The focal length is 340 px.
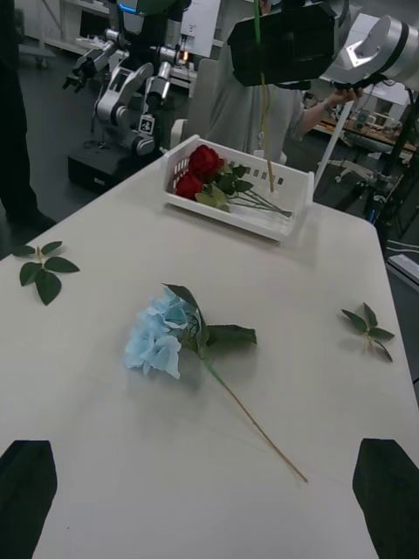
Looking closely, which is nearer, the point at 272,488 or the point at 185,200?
the point at 272,488

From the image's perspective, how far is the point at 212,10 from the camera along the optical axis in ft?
8.897

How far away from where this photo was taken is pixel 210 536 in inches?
13.39

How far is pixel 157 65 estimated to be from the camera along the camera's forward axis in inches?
86.34

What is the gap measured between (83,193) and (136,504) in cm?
231.6

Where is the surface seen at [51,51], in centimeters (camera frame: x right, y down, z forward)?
(-226.7, -331.7, 490.2)

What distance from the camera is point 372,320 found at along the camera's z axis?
2.210 ft

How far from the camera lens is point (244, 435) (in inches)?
17.06

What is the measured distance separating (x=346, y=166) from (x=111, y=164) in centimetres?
268.4

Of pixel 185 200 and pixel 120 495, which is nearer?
pixel 120 495

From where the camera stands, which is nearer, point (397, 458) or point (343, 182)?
point (397, 458)

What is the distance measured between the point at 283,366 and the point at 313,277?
0.289 meters

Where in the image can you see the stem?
(271, 175)

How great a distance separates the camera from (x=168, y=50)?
2.101 meters

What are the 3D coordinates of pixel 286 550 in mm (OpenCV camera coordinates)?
(81, 277, 345)

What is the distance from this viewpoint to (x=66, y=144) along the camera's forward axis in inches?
116.06

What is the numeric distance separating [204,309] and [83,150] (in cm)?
232.9

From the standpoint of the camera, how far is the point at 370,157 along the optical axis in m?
4.054
